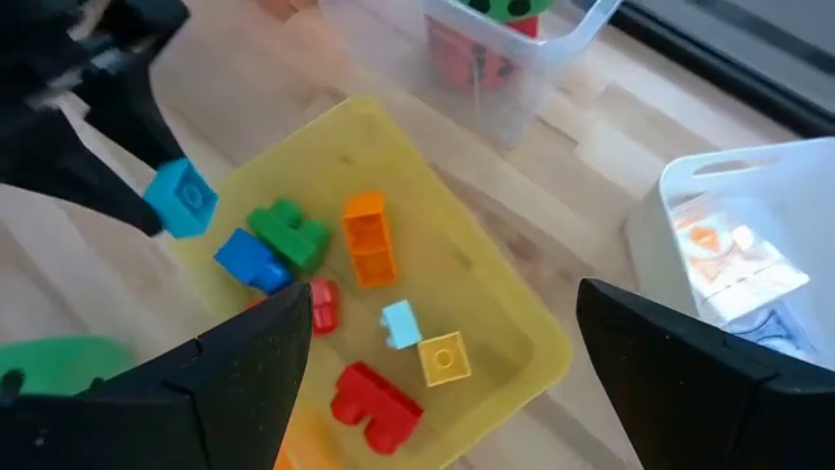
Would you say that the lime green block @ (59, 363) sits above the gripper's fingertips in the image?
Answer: No.
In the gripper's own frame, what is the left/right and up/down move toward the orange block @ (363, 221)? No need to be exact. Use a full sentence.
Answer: The in-plane displacement from the gripper axis to the orange block @ (363, 221) amounts to 5 cm left and 5 cm down.
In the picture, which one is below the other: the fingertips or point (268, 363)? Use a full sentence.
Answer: Point (268, 363) appears below the fingertips in the picture.
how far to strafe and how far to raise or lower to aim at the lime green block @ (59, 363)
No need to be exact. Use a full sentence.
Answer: To aim the arm at the lime green block @ (59, 363), jog it 25 cm left and 12 cm down.
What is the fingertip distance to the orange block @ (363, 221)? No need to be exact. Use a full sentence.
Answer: The Euclidean distance from the gripper fingertips to the orange block @ (363, 221) is 23 cm.
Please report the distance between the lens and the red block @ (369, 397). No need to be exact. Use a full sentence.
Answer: The distance from the camera to the red block @ (369, 397) comes out to 30 cm.
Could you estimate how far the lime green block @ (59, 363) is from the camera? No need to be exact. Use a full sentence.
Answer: The lime green block @ (59, 363) sits 28 cm from the camera.
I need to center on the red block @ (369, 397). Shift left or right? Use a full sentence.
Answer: To grasp the red block @ (369, 397), the jaws have to slide left.
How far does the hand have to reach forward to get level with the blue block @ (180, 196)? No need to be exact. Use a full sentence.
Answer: Counting only the direction the gripper points, the blue block @ (180, 196) is ahead of the jaw tips by 13 cm.
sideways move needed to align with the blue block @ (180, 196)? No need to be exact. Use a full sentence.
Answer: Seen from the wrist camera, the blue block @ (180, 196) is offset from the fingertips by 14 cm left.
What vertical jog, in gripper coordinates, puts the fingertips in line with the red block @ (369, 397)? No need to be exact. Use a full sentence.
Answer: In gripper coordinates, the vertical correction needed to align with the red block @ (369, 397) is 16 cm down.
